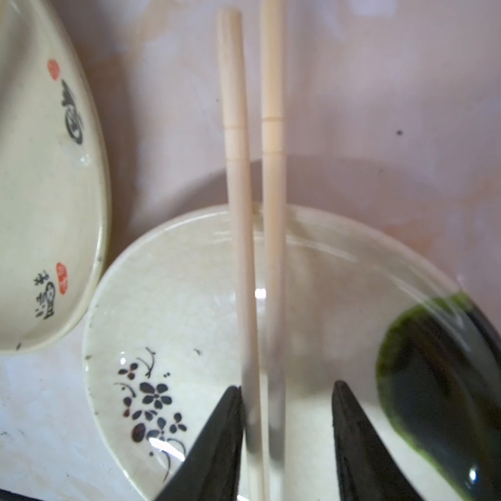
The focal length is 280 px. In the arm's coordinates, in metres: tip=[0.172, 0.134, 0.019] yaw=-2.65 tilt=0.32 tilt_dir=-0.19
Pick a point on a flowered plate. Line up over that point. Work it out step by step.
Flowered plate: at (177, 282)
Where the gripper would land: (289, 397)
Offset right in the image ≈ -0.039 m
Offset up in the image ≈ 0.036 m
Image right, in the arm's axes = (cos(yaw), sin(yaw)) = (cos(-2.65), sin(-2.65)) = (-0.882, -0.472)
Image up, in the arm's axes = (-sin(yaw), cos(yaw)) = (0.472, -0.882)
Move = offset right × image right + offset up × image up = -0.039 × (-0.882, -0.472) + 0.036 × (0.472, -0.882) = (0.051, -0.013) m
New position = tip + move = (0.172, 0.134) + (0.051, -0.013) = (0.223, 0.121) m
Length of the move = √(0.051² + (-0.013)²) = 0.053 m
Already lined up (within 0.02 m)? 0.053 ≥ 0.02, so no
